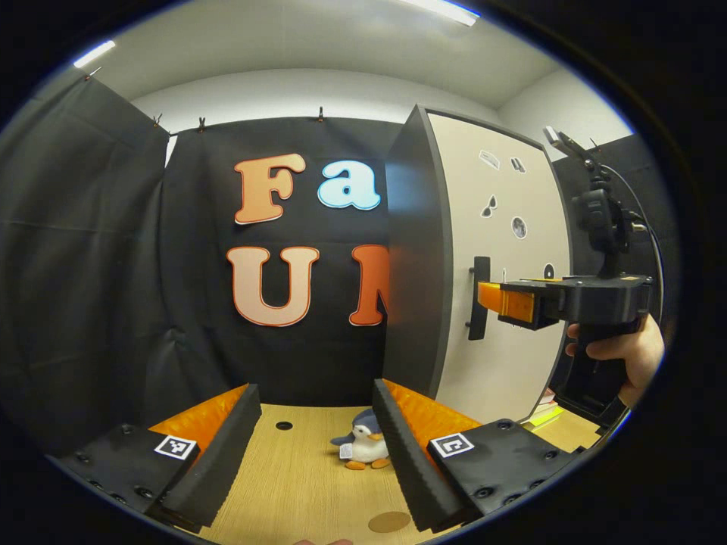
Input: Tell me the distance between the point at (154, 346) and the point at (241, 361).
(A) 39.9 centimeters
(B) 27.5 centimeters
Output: A
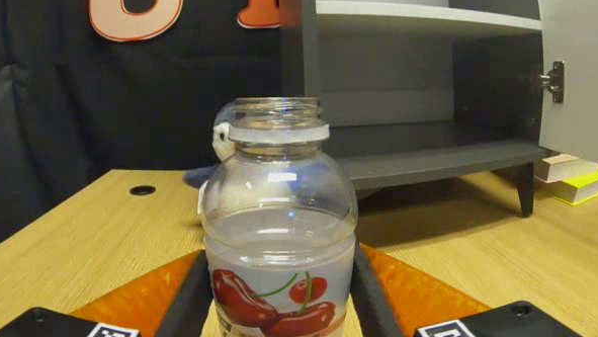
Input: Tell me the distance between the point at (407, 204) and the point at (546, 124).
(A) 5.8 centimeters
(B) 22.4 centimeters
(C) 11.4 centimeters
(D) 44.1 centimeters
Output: C
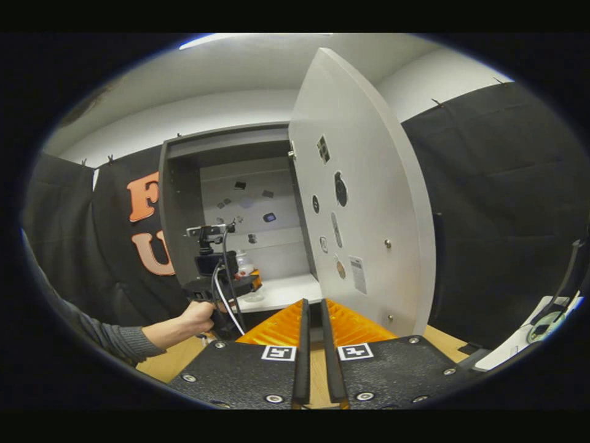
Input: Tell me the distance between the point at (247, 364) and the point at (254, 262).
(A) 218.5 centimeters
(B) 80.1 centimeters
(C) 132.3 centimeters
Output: B
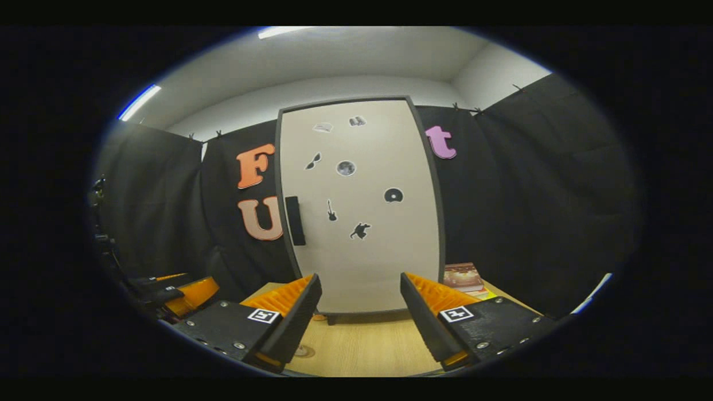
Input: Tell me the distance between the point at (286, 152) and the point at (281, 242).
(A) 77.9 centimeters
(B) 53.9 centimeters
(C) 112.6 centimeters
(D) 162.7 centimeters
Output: A
